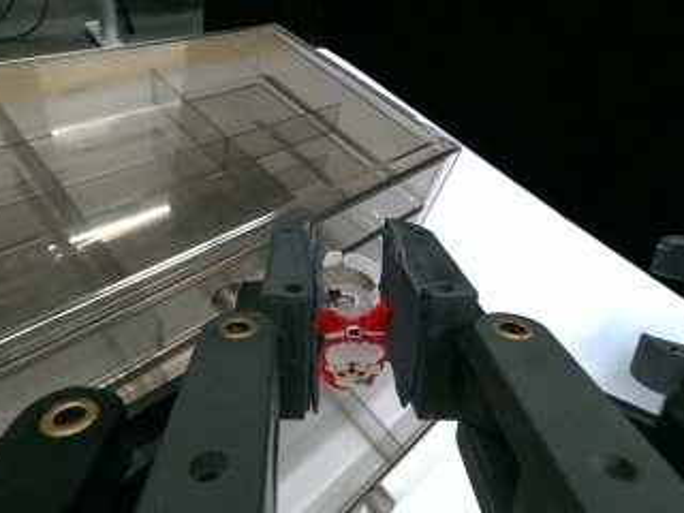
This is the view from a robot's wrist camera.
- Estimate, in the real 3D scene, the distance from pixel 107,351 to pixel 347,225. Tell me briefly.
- Roughly 0.097 m.
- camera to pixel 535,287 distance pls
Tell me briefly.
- I'd estimate 0.324 m.
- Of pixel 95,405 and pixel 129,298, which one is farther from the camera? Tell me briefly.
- It's pixel 129,298.
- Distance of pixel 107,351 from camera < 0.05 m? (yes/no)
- no
